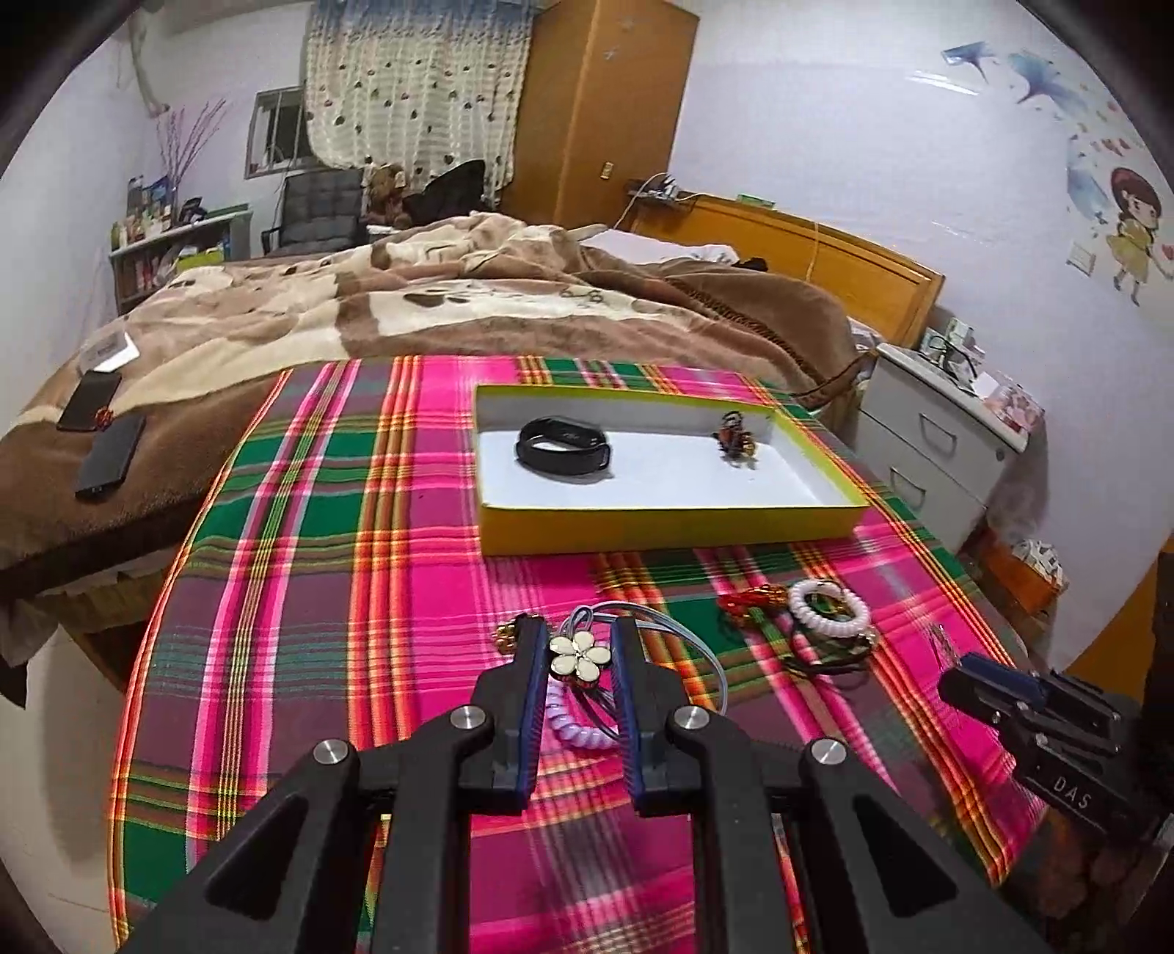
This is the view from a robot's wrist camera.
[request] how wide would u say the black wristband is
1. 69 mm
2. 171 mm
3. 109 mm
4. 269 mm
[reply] 1
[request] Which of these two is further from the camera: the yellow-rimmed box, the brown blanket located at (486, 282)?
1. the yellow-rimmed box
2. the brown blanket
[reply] 2
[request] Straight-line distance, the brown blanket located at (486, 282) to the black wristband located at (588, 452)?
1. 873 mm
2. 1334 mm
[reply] 1
